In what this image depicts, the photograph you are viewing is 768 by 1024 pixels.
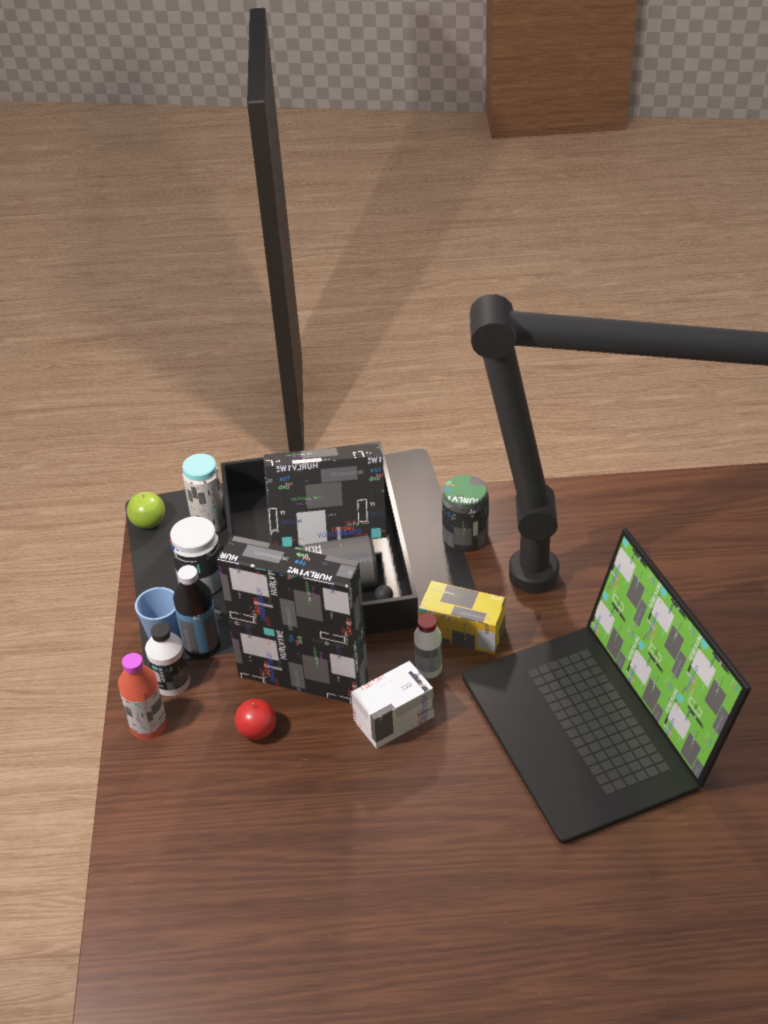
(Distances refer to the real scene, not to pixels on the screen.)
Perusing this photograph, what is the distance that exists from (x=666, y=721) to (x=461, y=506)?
0.519 metres

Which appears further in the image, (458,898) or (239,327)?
(239,327)

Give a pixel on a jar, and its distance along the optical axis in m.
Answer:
[204, 489], 2.507 m

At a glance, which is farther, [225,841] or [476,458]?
[476,458]

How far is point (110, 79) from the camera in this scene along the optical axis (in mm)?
5261

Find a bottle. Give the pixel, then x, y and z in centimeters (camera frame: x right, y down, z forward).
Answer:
[196,615], at (-30.4, 16.8, 230.3)

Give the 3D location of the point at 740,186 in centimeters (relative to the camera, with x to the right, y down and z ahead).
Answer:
(118.8, -108.5, 473.2)

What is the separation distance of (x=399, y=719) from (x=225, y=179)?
311.5cm

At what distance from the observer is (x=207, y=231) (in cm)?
467.6

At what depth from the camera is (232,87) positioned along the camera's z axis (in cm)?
522.0

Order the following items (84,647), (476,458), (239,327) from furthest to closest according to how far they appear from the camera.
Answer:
(239,327), (476,458), (84,647)

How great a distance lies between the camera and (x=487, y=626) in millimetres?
2316

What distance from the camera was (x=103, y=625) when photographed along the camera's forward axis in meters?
3.451

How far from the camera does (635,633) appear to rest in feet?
7.375

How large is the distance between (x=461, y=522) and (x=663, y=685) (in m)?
0.480

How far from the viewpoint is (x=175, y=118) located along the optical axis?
17.144 feet

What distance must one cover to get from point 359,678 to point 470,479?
17.17 inches

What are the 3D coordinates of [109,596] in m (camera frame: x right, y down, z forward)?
(-0.680, 0.209, 3.519)

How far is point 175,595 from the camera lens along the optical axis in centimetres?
230.2
